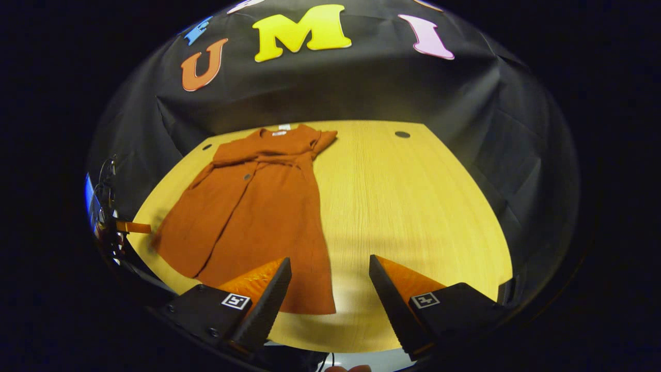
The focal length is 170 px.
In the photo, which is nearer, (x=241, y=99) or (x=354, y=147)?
(x=354, y=147)

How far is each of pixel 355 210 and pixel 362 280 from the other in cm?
14.0

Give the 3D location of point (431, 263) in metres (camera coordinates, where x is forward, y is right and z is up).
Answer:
(0.197, 0.154, -0.127)

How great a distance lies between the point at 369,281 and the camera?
19.2 centimetres

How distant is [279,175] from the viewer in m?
0.37

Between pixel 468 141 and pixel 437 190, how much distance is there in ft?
1.87

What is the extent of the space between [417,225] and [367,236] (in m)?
0.09

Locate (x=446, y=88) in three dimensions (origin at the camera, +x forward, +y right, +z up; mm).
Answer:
(408, 460, 462)

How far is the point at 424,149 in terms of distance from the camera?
17.10 inches

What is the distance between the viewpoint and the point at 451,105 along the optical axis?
1.520ft

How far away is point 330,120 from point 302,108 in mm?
130

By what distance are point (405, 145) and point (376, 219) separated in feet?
1.03

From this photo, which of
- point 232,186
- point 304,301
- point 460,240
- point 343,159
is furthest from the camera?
point 343,159

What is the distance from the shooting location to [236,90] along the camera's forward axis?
0.48m

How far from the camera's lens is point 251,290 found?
0.268 ft

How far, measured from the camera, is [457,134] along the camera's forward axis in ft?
1.84

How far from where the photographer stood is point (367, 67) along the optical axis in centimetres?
40.9

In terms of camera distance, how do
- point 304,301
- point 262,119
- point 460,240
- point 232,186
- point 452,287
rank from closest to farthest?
point 452,287 < point 304,301 < point 460,240 < point 232,186 < point 262,119

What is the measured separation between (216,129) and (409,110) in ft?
2.94

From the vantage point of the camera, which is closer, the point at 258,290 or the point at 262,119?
the point at 258,290

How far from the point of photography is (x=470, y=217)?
243 millimetres

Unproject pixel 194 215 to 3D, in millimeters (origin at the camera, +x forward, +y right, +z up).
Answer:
(272, -308, -65)

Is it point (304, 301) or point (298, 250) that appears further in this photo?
point (298, 250)
